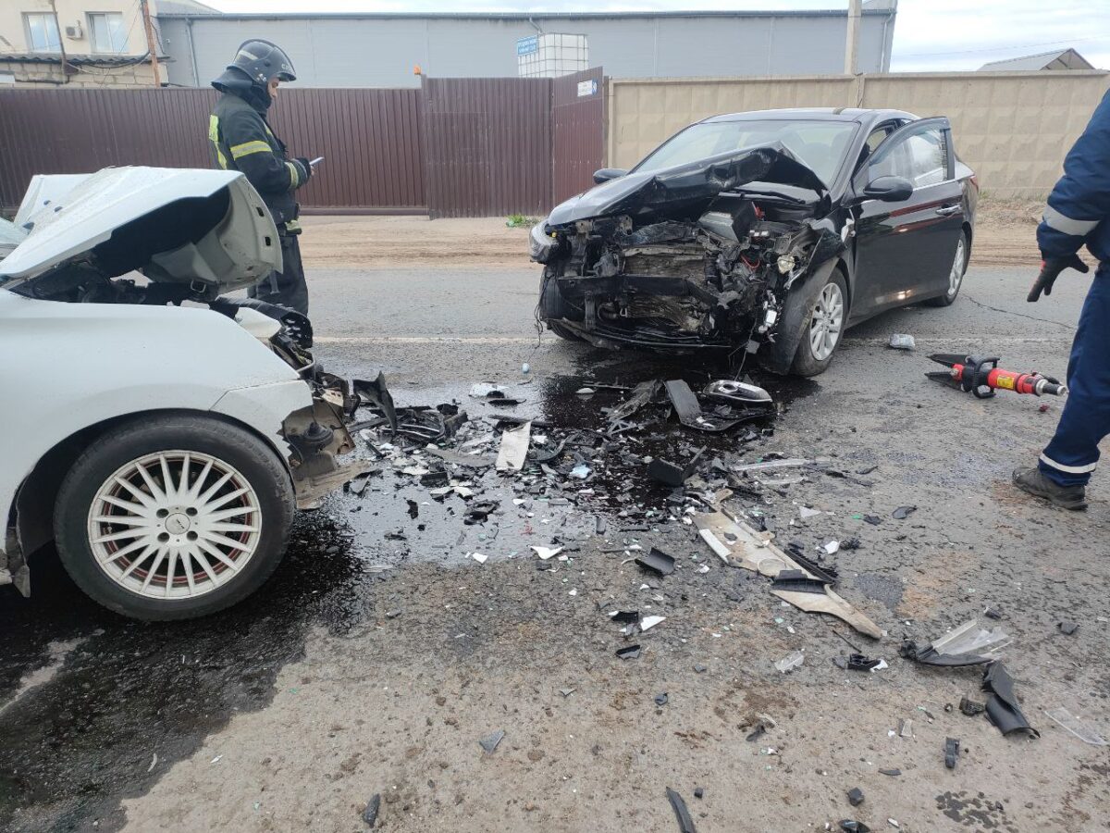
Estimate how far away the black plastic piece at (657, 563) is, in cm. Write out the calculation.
Edges: (639, 556), (672, 573)
Actual size ≈ 15.5 cm
Apparent size = √((672 - 639)² + (573 - 556)²) = 37 px
Focal length ≈ 790 px
Distance from the camera = focal length × actual size / apparent size = 790 × 15.5 / 37 = 330.9 cm
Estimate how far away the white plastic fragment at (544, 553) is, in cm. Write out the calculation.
Edges: (531, 549), (562, 548)
Actual size ≈ 13.8 cm
Apparent size = √((562 - 531)² + (549 - 548)²) = 31 px
Distance from the camera = focal length × actual size / apparent size = 790 × 13.8 / 31 = 351.7 cm
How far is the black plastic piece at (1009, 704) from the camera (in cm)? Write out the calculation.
Edges: (995, 660), (1032, 737)
Actual size ≈ 26.8 cm
Apparent size = √((1032 - 995)² + (737 - 660)²) = 85 px
Distance from the camera = focal length × actual size / apparent size = 790 × 26.8 / 85 = 249.1 cm
